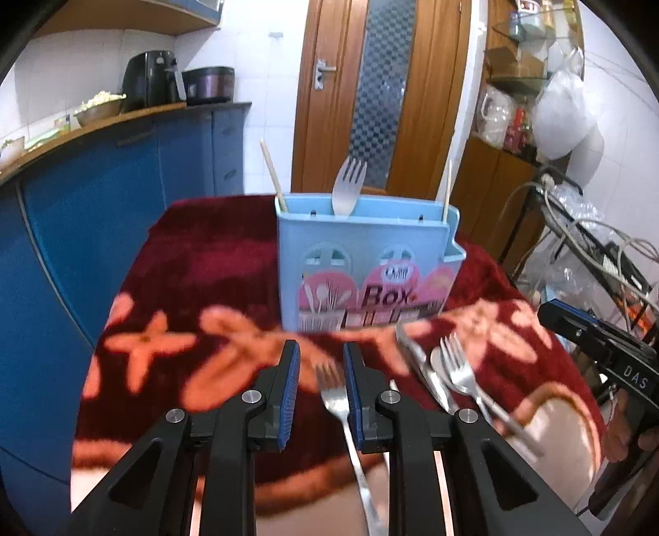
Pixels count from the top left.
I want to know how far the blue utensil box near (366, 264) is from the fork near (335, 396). roughly 10.7 centimetres
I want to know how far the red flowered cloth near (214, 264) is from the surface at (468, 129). roughly 140.0 centimetres
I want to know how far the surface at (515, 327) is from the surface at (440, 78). roughly 136.2 centimetres
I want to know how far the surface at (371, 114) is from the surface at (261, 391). roughly 141.9 centimetres
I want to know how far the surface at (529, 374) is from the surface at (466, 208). roughly 108.0 centimetres
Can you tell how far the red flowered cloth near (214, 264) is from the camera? roughly 29.4 centimetres
